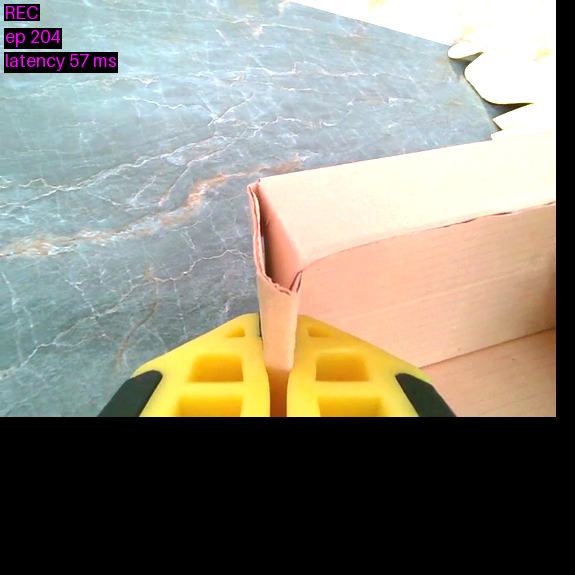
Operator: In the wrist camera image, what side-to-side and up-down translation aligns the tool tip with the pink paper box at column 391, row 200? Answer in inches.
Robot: 1.0 inches right; 1.6 inches up
